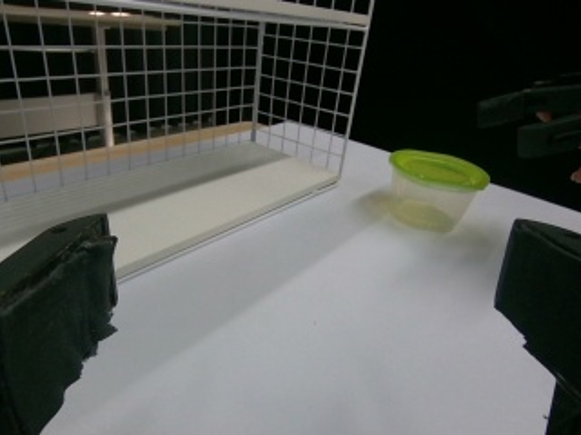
lens-to-point at (142, 410) distance: 20.4cm
distance from the point at (275, 363) to the point at (131, 332): 9.5cm
camera depth of the point at (162, 283): 29.8cm
